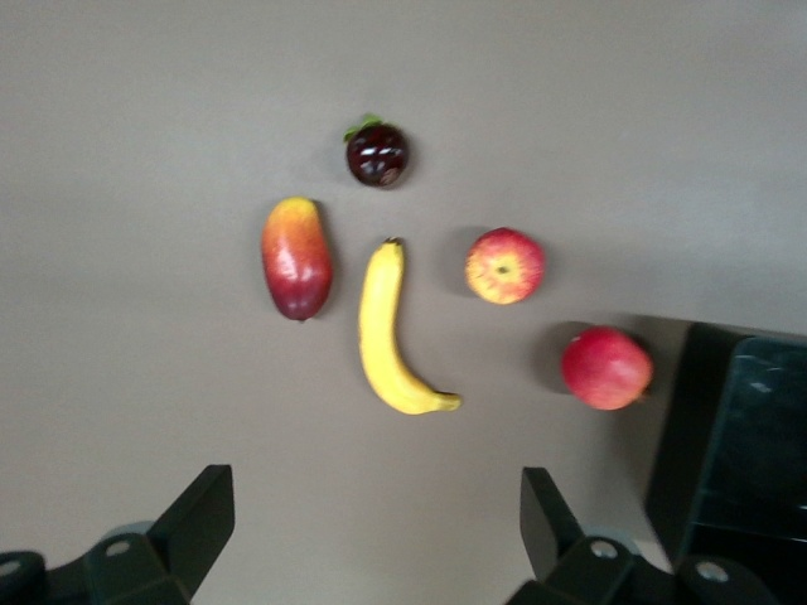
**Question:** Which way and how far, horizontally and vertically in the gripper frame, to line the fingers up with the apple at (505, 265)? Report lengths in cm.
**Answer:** 9.7 centimetres to the right; 7.6 centimetres up

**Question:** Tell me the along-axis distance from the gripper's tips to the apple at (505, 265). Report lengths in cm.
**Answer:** 28.4 centimetres

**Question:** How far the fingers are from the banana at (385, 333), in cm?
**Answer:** 33.3 centimetres

